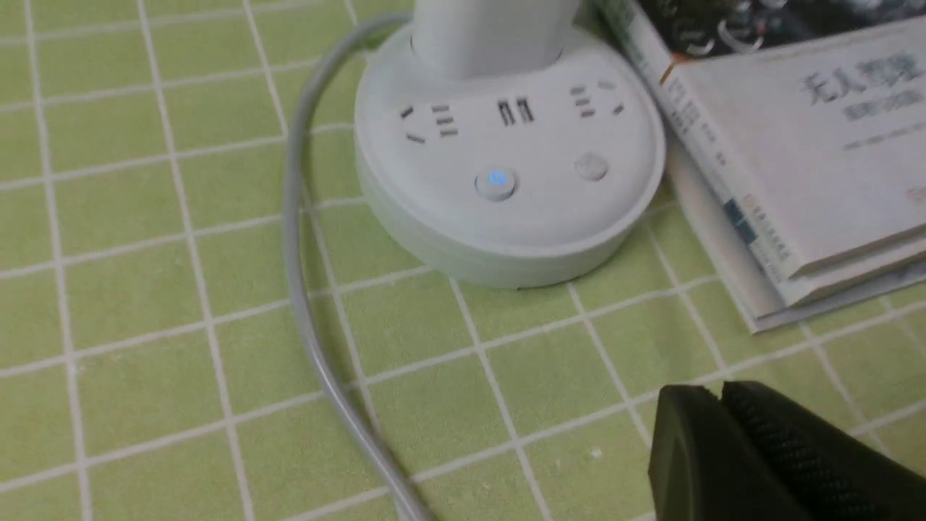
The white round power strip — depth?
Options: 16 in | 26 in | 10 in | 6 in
10 in
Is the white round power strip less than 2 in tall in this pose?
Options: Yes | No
Yes
